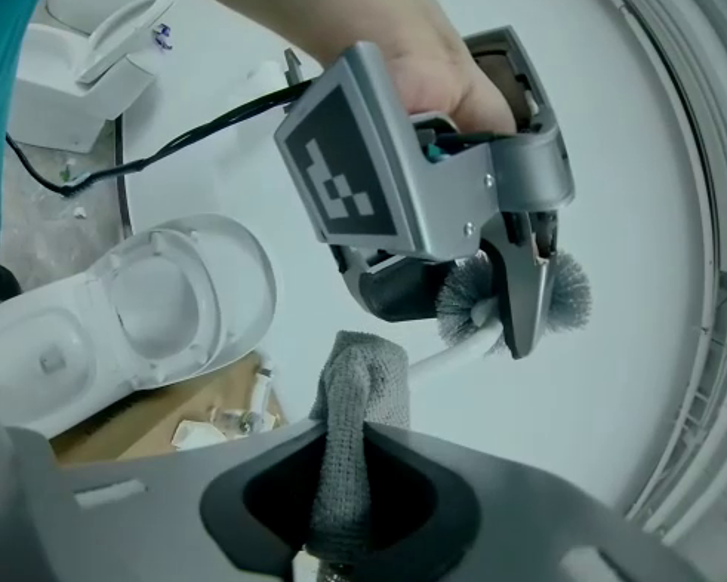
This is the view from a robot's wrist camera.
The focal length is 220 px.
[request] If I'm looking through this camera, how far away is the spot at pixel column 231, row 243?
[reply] Approximately 0.384 m
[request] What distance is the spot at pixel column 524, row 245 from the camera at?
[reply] Approximately 0.114 m
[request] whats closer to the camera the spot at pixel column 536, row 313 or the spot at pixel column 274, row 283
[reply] The spot at pixel column 536, row 313
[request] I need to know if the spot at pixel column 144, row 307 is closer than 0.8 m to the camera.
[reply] Yep
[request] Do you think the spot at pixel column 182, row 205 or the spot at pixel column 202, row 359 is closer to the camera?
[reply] The spot at pixel column 202, row 359
